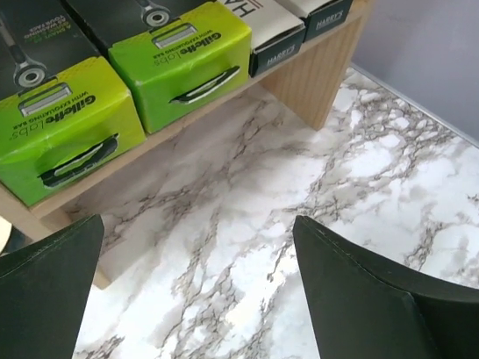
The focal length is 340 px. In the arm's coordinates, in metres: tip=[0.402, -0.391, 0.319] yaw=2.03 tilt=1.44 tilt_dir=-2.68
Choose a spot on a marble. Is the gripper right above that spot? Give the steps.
Marble: at (203, 308)
Where the gripper would land: (210, 333)
Gap right in the picture ≈ -0.008 m
Gap up in the picture ≈ 0.027 m
Picture right, in the arm's axes = (cos(yaw), sin(yaw)) = (cos(2.03), sin(2.03)) = (-0.443, 0.896)
Picture up, in the arm's axes = (-sin(yaw), cos(yaw)) = (-0.896, -0.443)
Move = gap right · picture right + gap up · picture up = -0.008 · (-0.443, 0.896) + 0.027 · (-0.896, -0.443) = (-0.021, -0.019) m
Goal = tip + move = (0.402, -0.391) + (-0.021, -0.019) = (0.381, -0.410) m
Length of the move = √((-0.021)² + (-0.019)²) = 0.028 m
Lined up (within 0.02 m)? 0.028 ≥ 0.02, so no
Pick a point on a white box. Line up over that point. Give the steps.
White box: at (278, 32)
Where the gripper would land: (210, 333)
Gap right in the picture ≈ 0.060 m
Gap up in the picture ≈ 0.185 m
Picture right, in the arm's axes = (cos(yaw), sin(yaw)) = (cos(2.03), sin(2.03)) = (-0.443, 0.896)
Picture up, in the arm's axes = (-sin(yaw), cos(yaw)) = (-0.896, -0.443)
Move = gap right · picture right + gap up · picture up = 0.060 · (-0.443, 0.896) + 0.185 · (-0.896, -0.443) = (-0.192, -0.028) m
Goal = tip + move = (0.402, -0.391) + (-0.192, -0.028) = (0.210, -0.419) m
Length of the move = √((-0.192)² + (-0.028)²) = 0.194 m
Lined up to begin with (within 0.02 m)? 0.194 ≥ 0.02, so no
